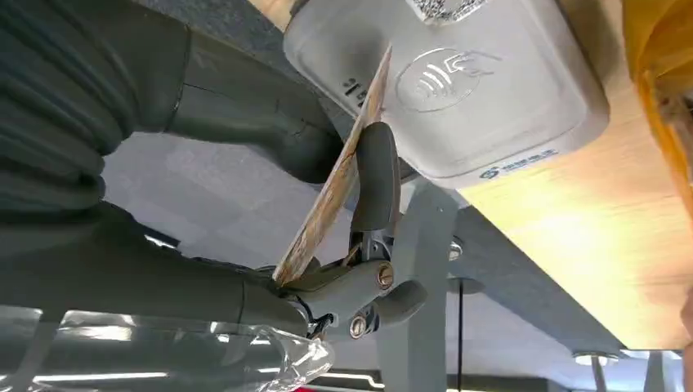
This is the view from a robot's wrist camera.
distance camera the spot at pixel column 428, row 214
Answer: The depth at the spot at pixel column 428, row 214 is 142.4 centimeters.
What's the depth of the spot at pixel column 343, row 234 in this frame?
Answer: Seen from the camera, the spot at pixel column 343, row 234 lies at a depth of 204.8 centimeters.
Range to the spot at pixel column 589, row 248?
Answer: The spot at pixel column 589, row 248 lies at roughly 28.6 centimeters from the camera.
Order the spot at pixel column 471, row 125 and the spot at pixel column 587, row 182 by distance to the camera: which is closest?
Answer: When the spot at pixel column 471, row 125 and the spot at pixel column 587, row 182 are compared by distance to the camera, the closer is the spot at pixel column 471, row 125.
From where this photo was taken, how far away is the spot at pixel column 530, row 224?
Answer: In this image, the depth of the spot at pixel column 530, row 224 is roughly 27.0 centimeters.
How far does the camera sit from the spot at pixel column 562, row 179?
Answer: Looking through the camera, the spot at pixel column 562, row 179 is about 22.4 centimeters away.
